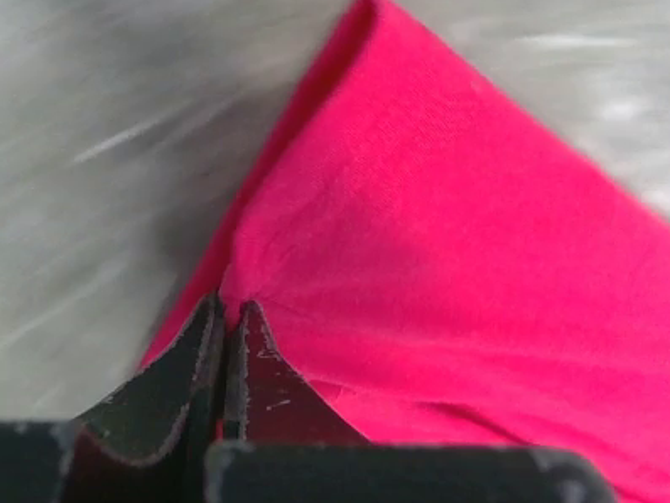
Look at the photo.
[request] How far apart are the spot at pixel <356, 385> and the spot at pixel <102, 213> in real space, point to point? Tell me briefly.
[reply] About 8.3 cm.
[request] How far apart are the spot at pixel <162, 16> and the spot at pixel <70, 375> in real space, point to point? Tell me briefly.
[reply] About 9.7 cm.
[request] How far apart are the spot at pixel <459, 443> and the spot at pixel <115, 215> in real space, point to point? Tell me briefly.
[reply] About 12.9 cm.
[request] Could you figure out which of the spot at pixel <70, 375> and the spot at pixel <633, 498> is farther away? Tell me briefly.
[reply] The spot at pixel <633, 498>, I'd say.
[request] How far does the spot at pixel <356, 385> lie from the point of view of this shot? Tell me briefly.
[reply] Its depth is about 18.3 cm.
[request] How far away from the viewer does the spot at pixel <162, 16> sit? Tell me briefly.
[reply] Depth: 12.3 cm.
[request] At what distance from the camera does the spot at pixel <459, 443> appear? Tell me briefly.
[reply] Roughly 21.1 cm from the viewpoint.
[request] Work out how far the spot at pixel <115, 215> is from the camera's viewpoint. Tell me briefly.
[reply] Around 14.5 cm.
